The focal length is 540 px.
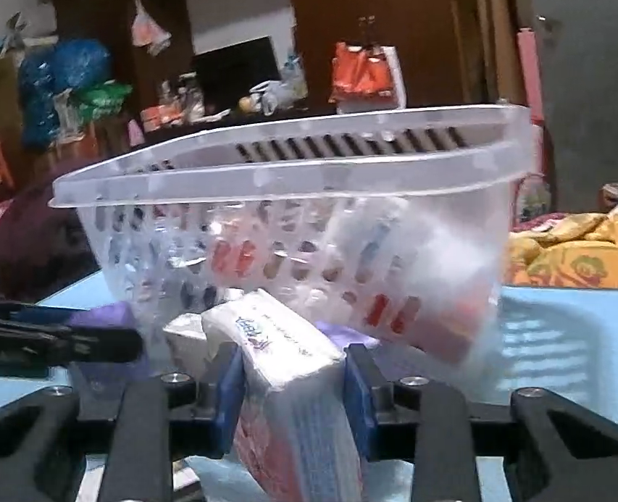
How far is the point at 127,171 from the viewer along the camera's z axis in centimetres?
39.4

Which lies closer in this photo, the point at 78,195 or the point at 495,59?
the point at 78,195

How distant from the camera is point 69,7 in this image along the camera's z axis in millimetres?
3258

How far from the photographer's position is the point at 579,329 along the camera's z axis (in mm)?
297

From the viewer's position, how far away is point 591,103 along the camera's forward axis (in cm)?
225.7

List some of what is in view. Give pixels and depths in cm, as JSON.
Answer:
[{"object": "basket", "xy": [300, 179], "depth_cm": 22.8}]

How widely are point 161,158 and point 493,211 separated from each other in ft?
0.955

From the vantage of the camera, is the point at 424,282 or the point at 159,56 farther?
the point at 159,56

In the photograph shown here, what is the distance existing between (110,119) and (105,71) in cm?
34.4

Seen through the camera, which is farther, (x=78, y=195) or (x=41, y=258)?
(x=41, y=258)

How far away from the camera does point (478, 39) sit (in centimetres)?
236.7

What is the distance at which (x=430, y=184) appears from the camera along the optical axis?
0.205 meters

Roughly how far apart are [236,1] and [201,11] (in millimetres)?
301

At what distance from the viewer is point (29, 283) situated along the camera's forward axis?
46.09 inches

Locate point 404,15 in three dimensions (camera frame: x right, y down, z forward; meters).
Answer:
(0.436, -1.055, 2.247)

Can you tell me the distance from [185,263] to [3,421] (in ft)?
0.693

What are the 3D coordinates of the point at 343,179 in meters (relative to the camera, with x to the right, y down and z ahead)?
(0.014, -0.029, 0.220)

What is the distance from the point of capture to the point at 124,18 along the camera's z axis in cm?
304.2
